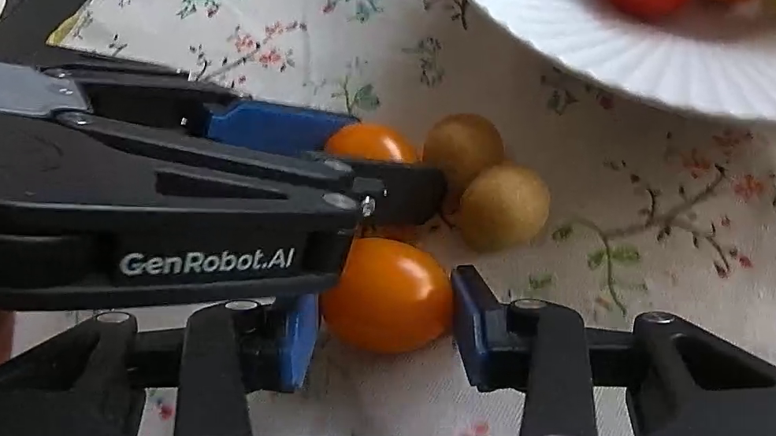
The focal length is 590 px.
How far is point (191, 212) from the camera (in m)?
0.090
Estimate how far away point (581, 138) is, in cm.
19.5
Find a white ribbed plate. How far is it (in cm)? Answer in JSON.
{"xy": [745, 62], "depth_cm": 17.7}
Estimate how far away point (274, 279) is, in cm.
10.8
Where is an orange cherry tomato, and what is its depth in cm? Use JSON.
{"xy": [391, 304], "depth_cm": 13.1}
